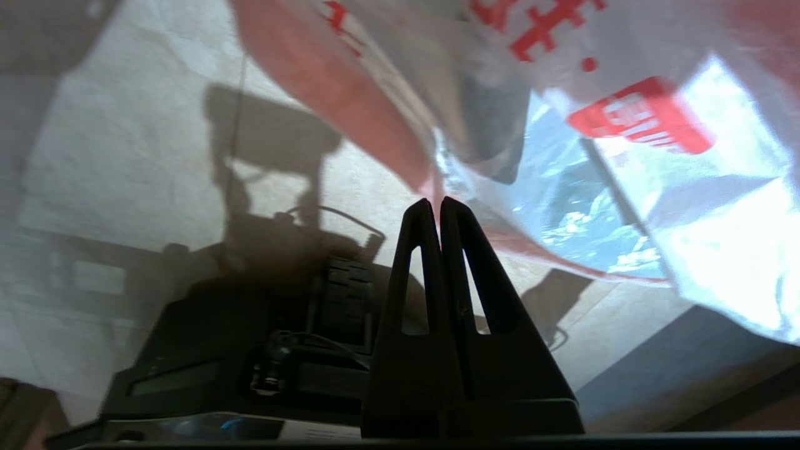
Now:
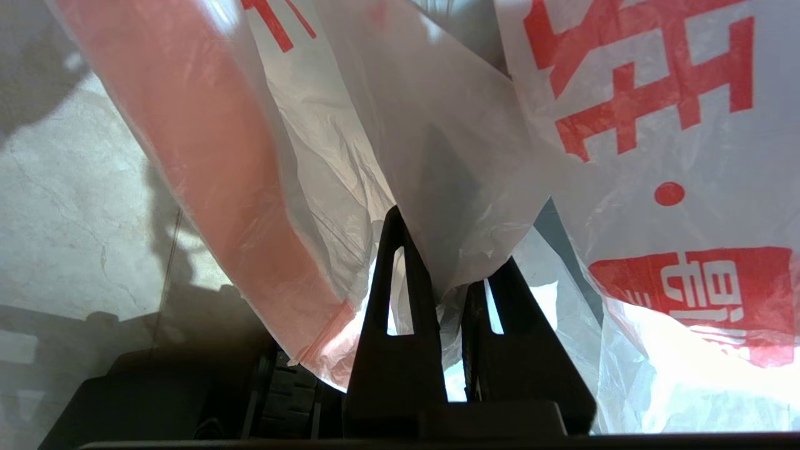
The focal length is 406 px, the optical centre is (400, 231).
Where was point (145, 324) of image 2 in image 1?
[212, 254]
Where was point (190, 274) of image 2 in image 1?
[247, 203]
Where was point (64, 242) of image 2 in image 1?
[139, 178]
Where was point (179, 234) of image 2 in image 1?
[235, 164]
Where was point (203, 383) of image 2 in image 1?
[266, 300]
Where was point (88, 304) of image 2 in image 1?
[162, 237]
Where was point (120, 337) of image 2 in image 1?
[191, 268]
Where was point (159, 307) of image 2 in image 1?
[222, 237]
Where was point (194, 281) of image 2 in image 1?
[250, 210]
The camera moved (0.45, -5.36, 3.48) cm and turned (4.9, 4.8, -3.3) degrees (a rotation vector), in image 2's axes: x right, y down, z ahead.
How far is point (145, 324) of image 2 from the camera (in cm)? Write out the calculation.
Match in image 1: (212, 254)
Lens distortion: small
With the camera's turn undone = (212, 254) rotated by (-4.9, -4.8, 3.3) degrees = (165, 278)
Parallax in y = 278 − 324 = -46 px
Pixels from centre = 278 − 231 = 47 px
Depth = (focal length × move down − pixels from centre × move ahead) ÷ parallax = (406 × (-5.36) − 47 × 3.48) ÷ (-46) = (-2176.16 − 163.56) ÷ (-46) = -2339.72 ÷ (-46) = 50.9 cm
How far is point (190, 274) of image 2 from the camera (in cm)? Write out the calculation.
Match in image 1: (247, 203)
Lens distortion: small
With the camera's turn undone = (247, 203) rotated by (-4.9, -4.8, 3.3) degrees = (208, 227)
Parallax in y = 227 − 274 = -47 px
Pixels from centre = 227 − 231 = -4 px
Depth = (focal length × move down − pixels from centre × move ahead) ÷ parallax = (406 × (-5.36) − (-4) × 3.48) ÷ (-47) = (-2176.16 − (-13.92)) ÷ (-47) = -2162.24 ÷ (-47) = 46.0 cm
